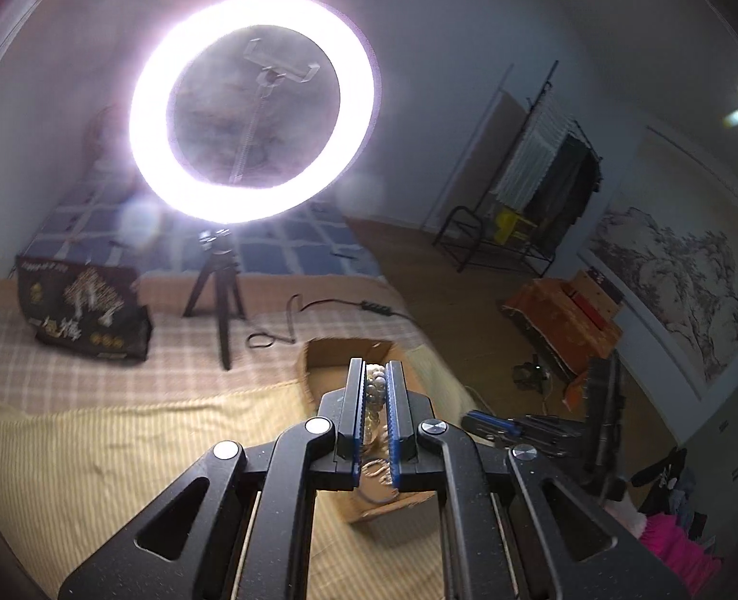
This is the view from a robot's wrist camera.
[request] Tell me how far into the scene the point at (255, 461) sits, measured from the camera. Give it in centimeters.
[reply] It's roughly 6.8 cm from the lens.
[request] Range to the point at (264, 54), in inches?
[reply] About 7.4 in from the camera.
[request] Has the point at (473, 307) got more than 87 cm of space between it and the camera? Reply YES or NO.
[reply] YES
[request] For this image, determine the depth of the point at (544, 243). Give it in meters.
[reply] Somewhere near 2.305 m.
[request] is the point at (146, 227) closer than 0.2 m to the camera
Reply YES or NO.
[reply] NO
